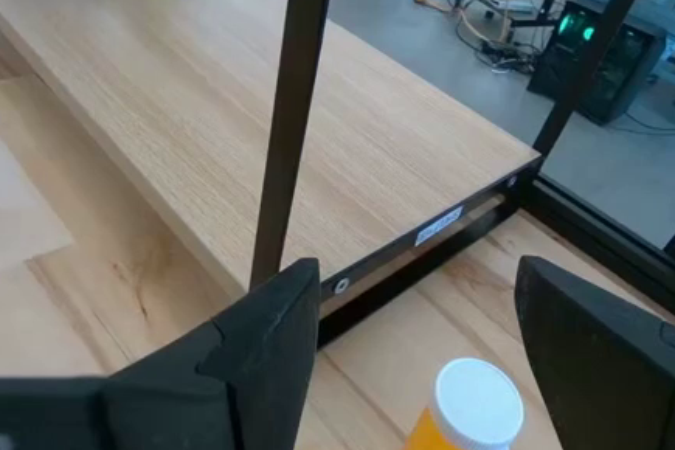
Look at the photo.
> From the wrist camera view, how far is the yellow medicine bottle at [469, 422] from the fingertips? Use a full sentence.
The straight-line distance between the gripper tips and the yellow medicine bottle at [469, 422] is 5.9 centimetres.
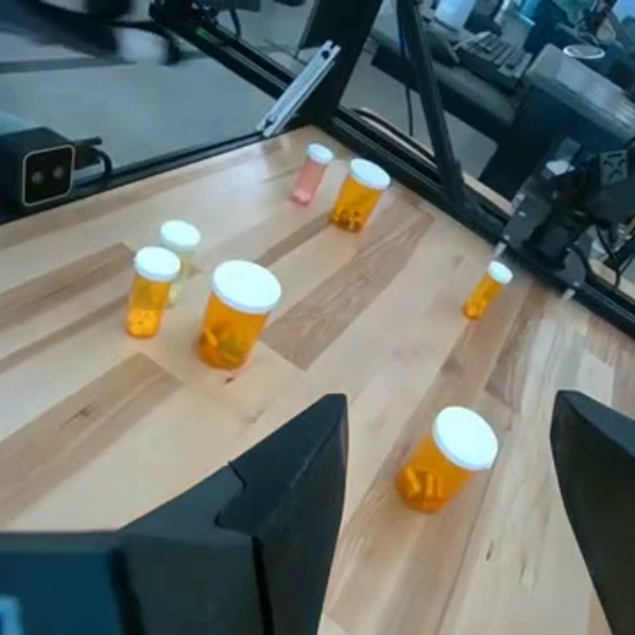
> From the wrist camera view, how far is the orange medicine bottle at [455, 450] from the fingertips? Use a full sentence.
The straight-line distance between the gripper tips and the orange medicine bottle at [455, 450] is 25.5 centimetres.
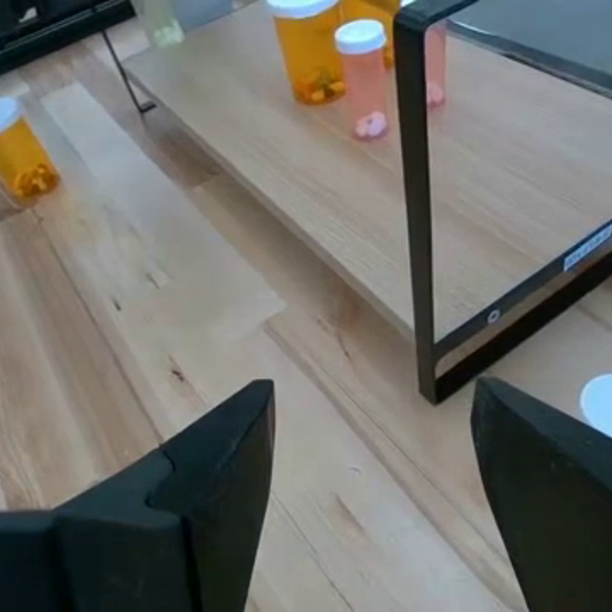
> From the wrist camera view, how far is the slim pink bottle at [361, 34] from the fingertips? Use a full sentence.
The straight-line distance between the gripper tips and the slim pink bottle at [361, 34] is 24.8 centimetres.
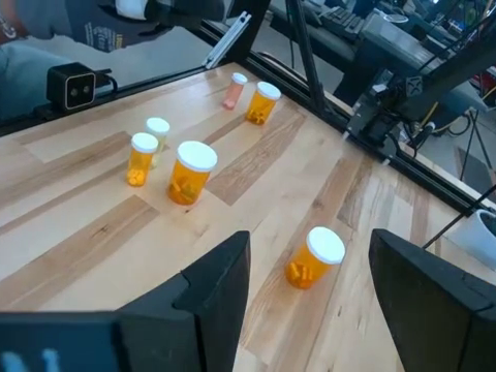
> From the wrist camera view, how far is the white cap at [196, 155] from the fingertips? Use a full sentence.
The straight-line distance between the gripper tips and the white cap at [196, 155] is 28.6 centimetres.
